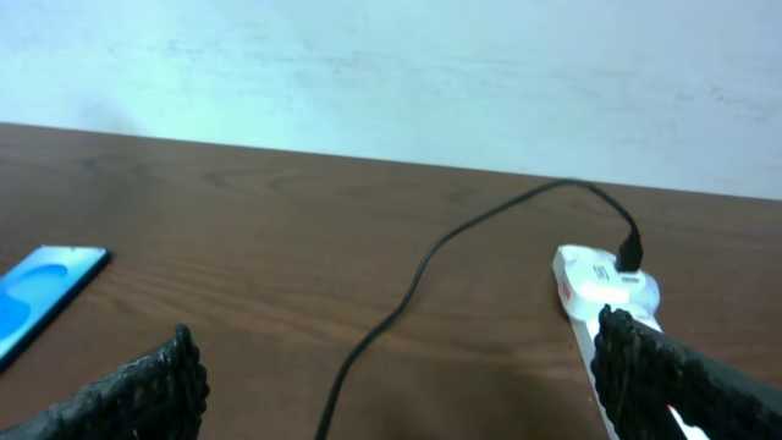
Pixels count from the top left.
- the phone left/right of gripper: Left.
- tool tip to the phone along axis: 232 mm.
